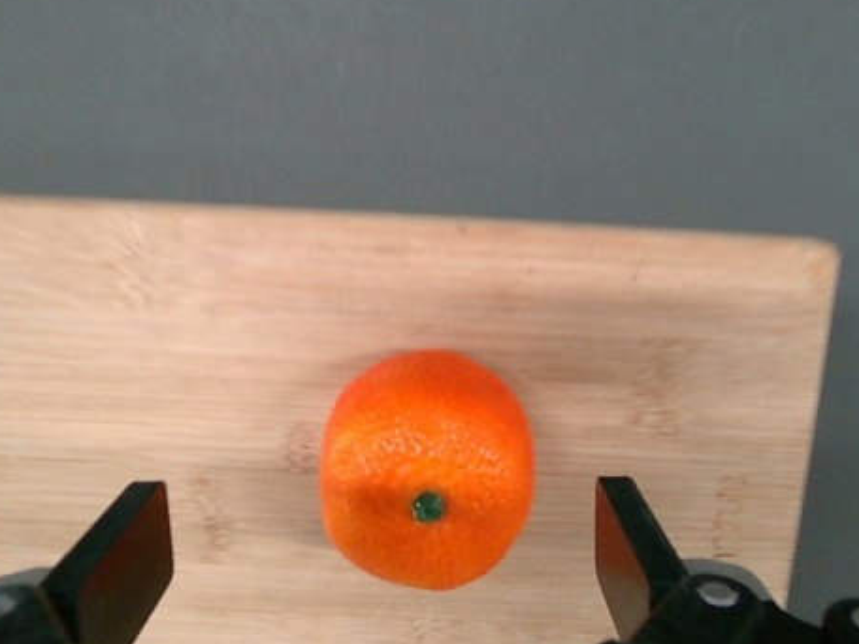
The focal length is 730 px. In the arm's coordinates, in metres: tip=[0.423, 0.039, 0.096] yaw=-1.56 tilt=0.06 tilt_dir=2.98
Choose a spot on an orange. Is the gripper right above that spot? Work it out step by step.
Orange: at (428, 449)
Where the gripper would land: (396, 452)
Gap right in the picture ≈ 0.010 m
Gap up in the picture ≈ 0.001 m
Picture right, in the arm's axes = (cos(yaw), sin(yaw)) = (cos(-1.56), sin(-1.56)) = (0.011, -1.000)
Picture up, in the arm's axes = (-sin(yaw), cos(yaw)) = (1.000, 0.011)
Move = gap right × picture right + gap up × picture up = 0.010 × (0.011, -1.000) + 0.001 × (1.000, 0.011) = (0.001, -0.010) m
New position = tip + move = (0.423, 0.039) + (0.001, -0.010) = (0.424, 0.029) m
Length of the move = √(0.001² + (-0.010)²) = 0.010 m
Lined up (within 0.02 m)? 0.010 < 0.02, so yes
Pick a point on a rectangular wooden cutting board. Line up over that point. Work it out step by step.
Rectangular wooden cutting board: at (72, 347)
Where the gripper would land: (396, 452)
Gap right in the picture ≈ -0.115 m
Gap up in the picture ≈ 0.017 m
Picture right, in the arm's axes = (cos(yaw), sin(yaw)) = (cos(-1.56), sin(-1.56)) = (0.011, -1.000)
Picture up, in the arm's axes = (-sin(yaw), cos(yaw)) = (1.000, 0.011)
Move = gap right × picture right + gap up × picture up = -0.115 × (0.011, -1.000) + 0.017 × (1.000, 0.011) = (0.016, 0.115) m
New position = tip + move = (0.423, 0.039) + (0.016, 0.115) = (0.439, 0.154) m
Length of the move = √(0.016² + 0.115²) = 0.116 m
Lined up before the move (within 0.02 m)? 0.116 ≥ 0.02, so no
